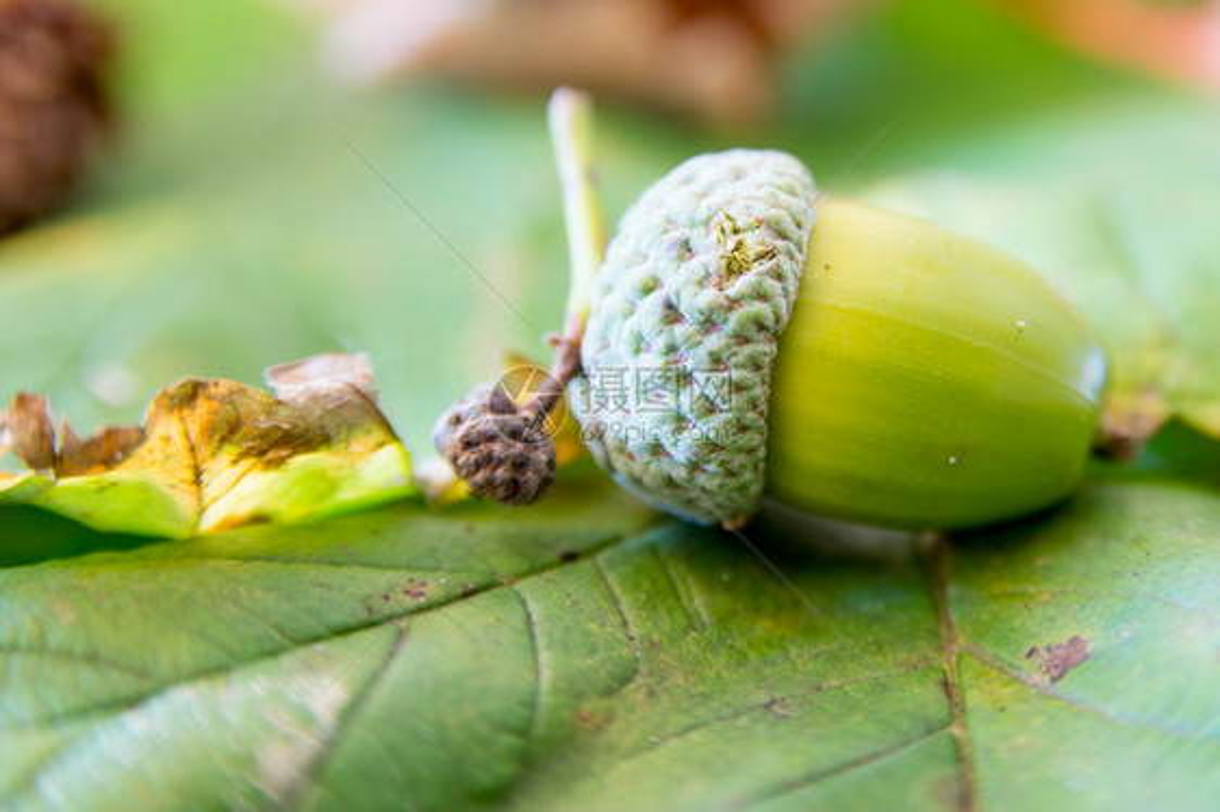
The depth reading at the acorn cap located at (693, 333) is seven centimetres.
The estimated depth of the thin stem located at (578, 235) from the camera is eight centimetres.
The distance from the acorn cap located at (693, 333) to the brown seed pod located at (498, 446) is one centimetre.
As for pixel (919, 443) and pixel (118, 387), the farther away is pixel (118, 387).
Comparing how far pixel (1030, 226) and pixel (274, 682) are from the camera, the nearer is pixel (274, 682).
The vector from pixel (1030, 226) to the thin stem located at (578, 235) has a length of three centimetres.
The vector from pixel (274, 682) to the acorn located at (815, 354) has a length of three centimetres.
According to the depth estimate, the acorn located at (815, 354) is seven centimetres from the camera.
